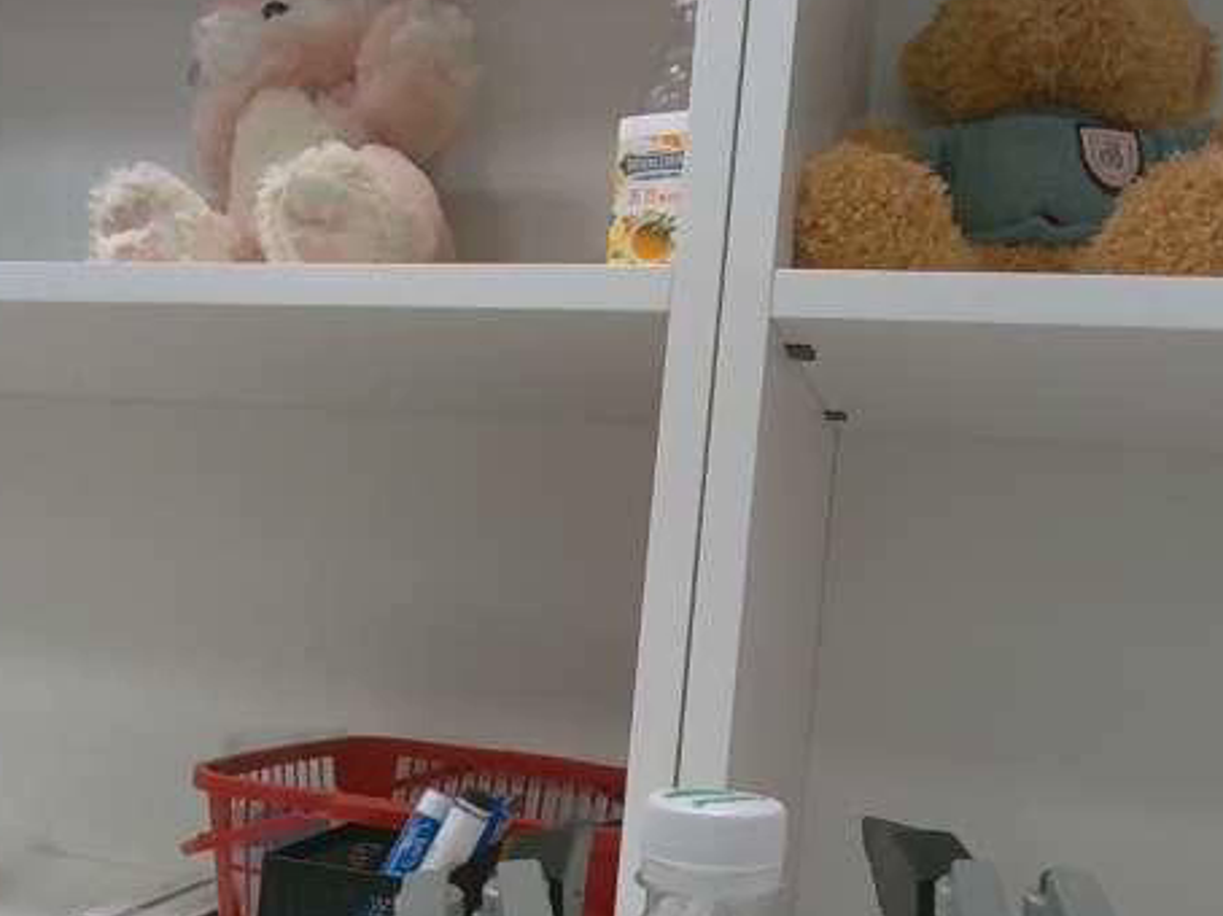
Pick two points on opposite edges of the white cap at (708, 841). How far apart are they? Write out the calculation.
True span ≈ 3.2 cm
Edge pixels: (639, 841), (785, 841)
Apparent span = 785 - 639 = 146 px
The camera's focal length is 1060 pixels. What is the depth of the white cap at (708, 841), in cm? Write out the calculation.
Distance = focal length * true span / apparent span = 1060 * 3.2 / 146 = 23.2 cm
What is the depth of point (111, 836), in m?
0.73
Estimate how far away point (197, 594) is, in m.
0.72
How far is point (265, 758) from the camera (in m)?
0.58
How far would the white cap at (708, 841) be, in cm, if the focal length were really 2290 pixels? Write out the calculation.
Distance = focal length * true span / apparent span = 2290 * 3.2 / 146 = 50.2 cm
